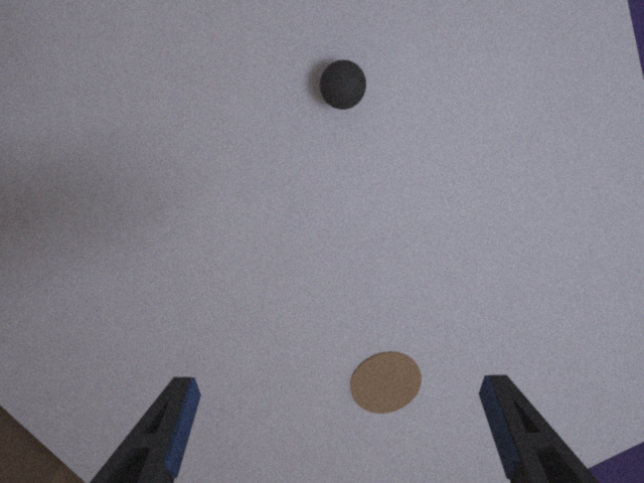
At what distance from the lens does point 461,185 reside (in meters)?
0.439

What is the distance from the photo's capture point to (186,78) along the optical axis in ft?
1.227

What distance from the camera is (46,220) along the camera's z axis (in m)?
0.402

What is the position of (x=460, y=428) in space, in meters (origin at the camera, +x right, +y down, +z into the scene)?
(0.190, 0.257, 0.556)

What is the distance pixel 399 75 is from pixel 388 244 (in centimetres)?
17.4

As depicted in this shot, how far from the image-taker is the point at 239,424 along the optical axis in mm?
512

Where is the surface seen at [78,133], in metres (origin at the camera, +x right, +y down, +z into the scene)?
(-0.227, -0.101, 0.379)

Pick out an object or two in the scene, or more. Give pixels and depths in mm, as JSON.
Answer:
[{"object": "coaster", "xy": [385, 382], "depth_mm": 511}, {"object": "ball", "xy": [342, 85], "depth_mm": 351}]

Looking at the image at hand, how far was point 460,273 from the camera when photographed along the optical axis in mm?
475

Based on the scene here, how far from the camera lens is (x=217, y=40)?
367 mm

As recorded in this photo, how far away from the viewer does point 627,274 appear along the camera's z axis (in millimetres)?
503

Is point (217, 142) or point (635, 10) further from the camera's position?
point (635, 10)

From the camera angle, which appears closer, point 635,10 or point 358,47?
point 358,47

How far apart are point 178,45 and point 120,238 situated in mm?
197

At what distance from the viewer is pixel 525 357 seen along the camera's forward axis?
529mm

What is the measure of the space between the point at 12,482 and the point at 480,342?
55.8cm

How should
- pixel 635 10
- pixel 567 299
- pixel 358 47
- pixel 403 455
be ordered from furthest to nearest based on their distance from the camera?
pixel 635 10
pixel 403 455
pixel 567 299
pixel 358 47

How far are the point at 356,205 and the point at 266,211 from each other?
9.6 centimetres
